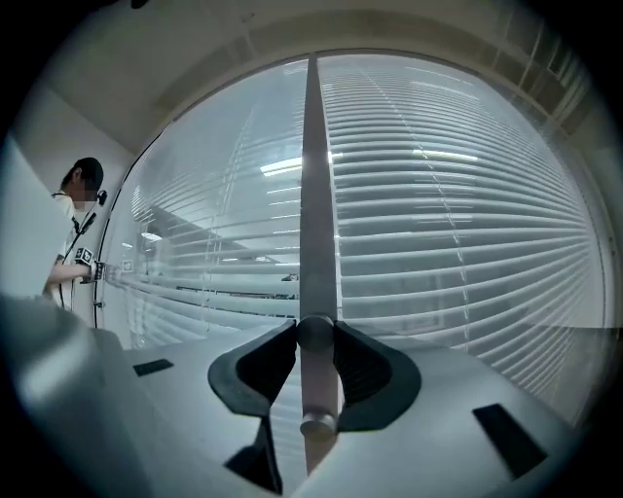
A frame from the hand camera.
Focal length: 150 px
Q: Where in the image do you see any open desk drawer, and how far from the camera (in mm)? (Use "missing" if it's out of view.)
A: missing
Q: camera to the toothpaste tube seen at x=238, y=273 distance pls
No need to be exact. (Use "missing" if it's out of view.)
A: missing
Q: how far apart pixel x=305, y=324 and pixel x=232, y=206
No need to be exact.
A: approx. 181 mm
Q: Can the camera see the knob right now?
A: yes
